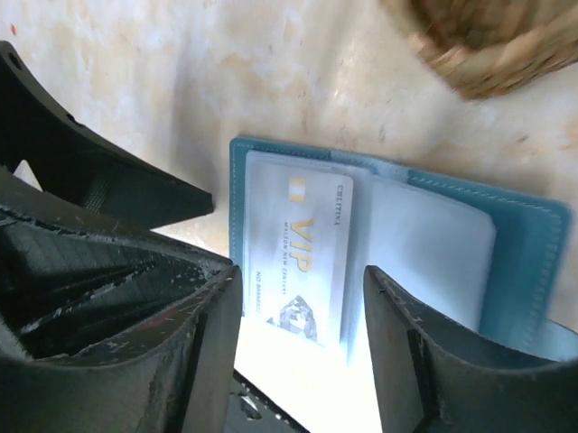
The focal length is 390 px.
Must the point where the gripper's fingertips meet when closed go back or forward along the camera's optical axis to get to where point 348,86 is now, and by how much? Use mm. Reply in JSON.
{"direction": "forward", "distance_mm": 20}

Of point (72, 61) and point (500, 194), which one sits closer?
point (500, 194)

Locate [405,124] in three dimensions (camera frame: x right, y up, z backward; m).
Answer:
(0.048, 0.038, -0.159)

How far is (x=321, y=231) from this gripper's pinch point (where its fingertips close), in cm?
3.4

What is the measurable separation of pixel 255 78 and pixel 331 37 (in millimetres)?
46

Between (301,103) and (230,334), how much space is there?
0.110 meters

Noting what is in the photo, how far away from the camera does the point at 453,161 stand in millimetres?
151

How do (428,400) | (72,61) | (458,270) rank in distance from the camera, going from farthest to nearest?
(72,61) > (458,270) > (428,400)

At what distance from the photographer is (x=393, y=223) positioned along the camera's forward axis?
0.497 ft

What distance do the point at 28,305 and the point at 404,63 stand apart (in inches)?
6.54

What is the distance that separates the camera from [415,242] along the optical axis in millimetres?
145

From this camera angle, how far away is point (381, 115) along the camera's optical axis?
6.43 inches

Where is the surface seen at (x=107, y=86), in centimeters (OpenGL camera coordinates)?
(-11.7, 8.5, -26.1)

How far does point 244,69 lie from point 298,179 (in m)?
0.066

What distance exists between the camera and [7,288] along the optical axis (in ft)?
0.444

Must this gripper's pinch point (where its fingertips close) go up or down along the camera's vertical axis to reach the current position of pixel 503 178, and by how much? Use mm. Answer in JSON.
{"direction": "up", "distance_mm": 36}

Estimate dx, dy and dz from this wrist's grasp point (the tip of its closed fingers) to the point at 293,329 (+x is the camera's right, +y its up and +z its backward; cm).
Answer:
(-0.3, -3.7, -5.2)

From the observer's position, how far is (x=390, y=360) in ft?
0.352

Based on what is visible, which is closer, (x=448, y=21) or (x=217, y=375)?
(x=217, y=375)

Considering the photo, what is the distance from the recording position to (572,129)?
12.7cm

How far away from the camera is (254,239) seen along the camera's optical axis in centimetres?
20.3

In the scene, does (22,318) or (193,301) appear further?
(22,318)

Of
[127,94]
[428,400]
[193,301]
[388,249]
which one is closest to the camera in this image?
[428,400]

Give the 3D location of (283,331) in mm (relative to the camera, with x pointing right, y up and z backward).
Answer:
(-3, -61, -206)

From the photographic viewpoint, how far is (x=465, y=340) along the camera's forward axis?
77mm

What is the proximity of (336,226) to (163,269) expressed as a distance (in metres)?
0.074
